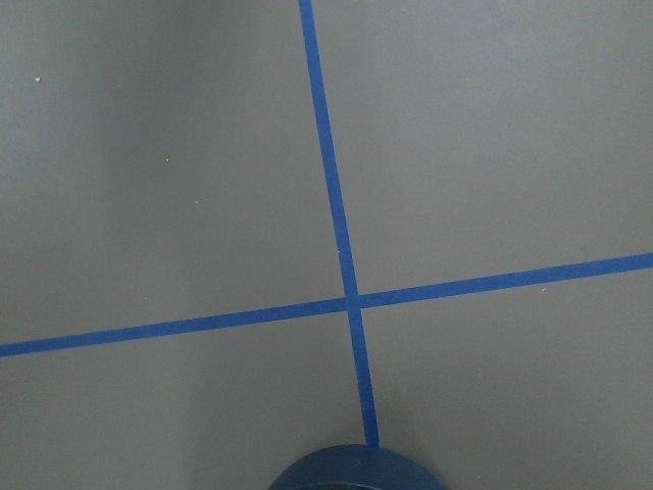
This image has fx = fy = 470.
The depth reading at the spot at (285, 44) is 37.3 centimetres.
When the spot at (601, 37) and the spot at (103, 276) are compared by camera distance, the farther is the spot at (103, 276).
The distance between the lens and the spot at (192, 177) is 37.7 centimetres.
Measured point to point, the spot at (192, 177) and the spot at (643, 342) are 34.8 centimetres apart.
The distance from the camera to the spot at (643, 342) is 31.5 centimetres.
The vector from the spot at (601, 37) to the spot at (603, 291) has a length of 18.0 centimetres.
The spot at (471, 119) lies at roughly 34.4 centimetres from the camera.
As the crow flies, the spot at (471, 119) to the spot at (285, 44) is 15.7 centimetres.
